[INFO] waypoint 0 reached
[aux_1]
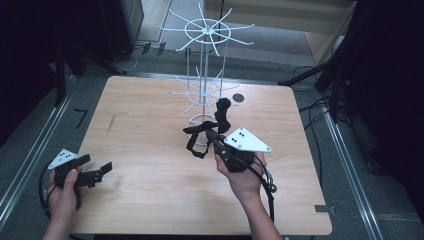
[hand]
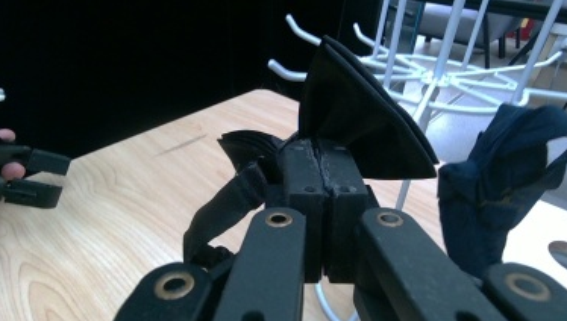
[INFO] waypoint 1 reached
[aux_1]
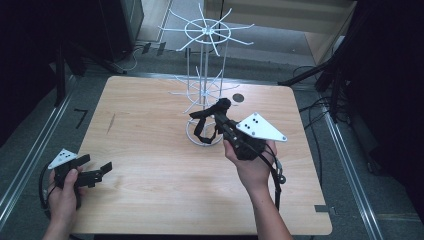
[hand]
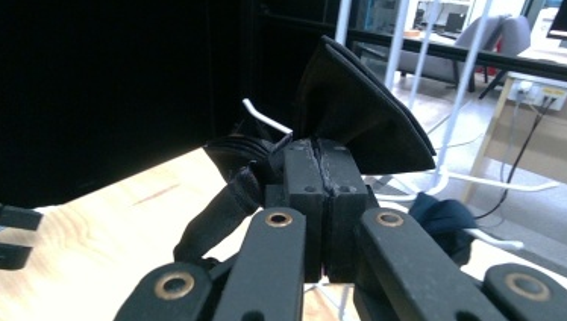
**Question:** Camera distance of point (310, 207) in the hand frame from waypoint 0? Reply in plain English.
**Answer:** Point (310, 207) in the hand frame from waypoint 0 has a depth from the camera of 8.2 centimetres.

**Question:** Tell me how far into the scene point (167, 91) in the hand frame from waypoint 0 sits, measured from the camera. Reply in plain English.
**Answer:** Looking through the camera, point (167, 91) in the hand frame from waypoint 0 is about 119.2 centimetres away.

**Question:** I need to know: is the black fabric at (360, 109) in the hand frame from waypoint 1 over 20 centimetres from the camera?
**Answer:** Nope.

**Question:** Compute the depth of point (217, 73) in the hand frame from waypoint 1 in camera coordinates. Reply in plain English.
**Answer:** Point (217, 73) in the hand frame from waypoint 1 is at a depth of 138.0 centimetres.

